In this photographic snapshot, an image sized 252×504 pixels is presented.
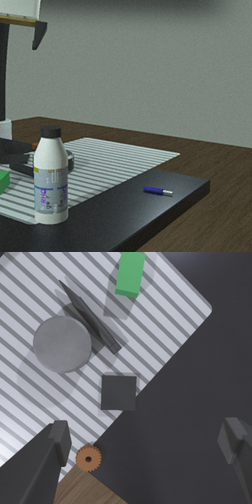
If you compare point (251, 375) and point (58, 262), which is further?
point (251, 375)

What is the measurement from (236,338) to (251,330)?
31 mm

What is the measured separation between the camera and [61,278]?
33.1 centimetres

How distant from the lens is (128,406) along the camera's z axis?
35.6cm

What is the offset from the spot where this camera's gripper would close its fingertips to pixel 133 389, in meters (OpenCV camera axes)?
(0.003, -0.007, 0.248)

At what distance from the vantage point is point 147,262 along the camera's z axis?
0.343 metres

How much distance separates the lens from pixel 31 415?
347 millimetres

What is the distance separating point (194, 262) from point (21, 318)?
0.298 metres

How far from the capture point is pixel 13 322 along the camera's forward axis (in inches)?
13.00

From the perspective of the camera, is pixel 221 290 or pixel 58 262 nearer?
pixel 58 262

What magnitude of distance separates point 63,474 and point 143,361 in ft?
0.778

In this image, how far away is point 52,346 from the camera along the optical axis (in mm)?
306

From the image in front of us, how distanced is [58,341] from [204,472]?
1.134 feet

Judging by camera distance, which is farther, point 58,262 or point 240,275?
point 240,275

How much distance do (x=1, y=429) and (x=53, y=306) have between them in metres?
0.218

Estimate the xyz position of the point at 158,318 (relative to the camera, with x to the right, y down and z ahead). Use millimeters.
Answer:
(55, -100, 354)

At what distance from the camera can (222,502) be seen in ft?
1.314

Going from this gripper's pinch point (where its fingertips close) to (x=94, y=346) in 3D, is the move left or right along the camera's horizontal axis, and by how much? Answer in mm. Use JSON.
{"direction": "left", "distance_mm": 62}

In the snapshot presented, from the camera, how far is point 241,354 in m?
0.376

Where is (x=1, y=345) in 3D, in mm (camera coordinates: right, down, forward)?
(-197, -52, 332)

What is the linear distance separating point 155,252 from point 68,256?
0.463 ft

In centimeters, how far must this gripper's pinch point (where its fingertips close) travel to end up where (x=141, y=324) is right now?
27.2

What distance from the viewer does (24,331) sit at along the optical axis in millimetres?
333

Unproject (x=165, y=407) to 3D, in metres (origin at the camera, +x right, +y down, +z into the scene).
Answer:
(0.070, 0.053, 0.370)
